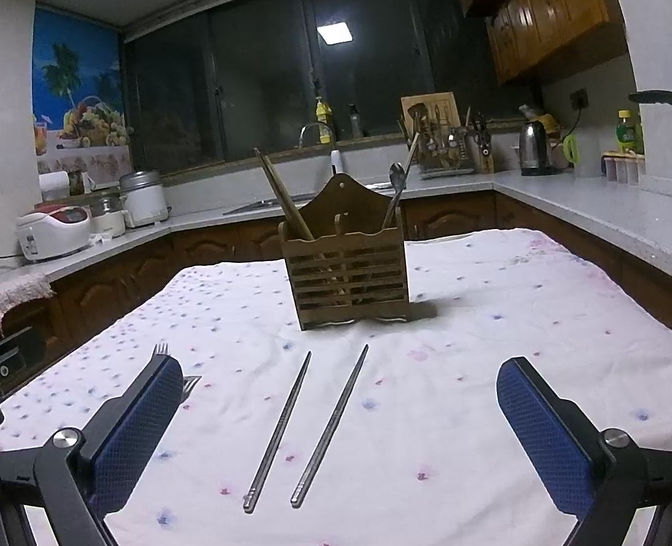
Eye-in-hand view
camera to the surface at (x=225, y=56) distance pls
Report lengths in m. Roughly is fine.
2.1 m.

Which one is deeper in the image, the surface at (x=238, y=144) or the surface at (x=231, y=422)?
The surface at (x=238, y=144).

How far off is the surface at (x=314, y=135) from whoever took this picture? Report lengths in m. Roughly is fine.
2.1 m.

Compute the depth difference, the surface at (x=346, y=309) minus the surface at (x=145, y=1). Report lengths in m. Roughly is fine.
-1.3 m.

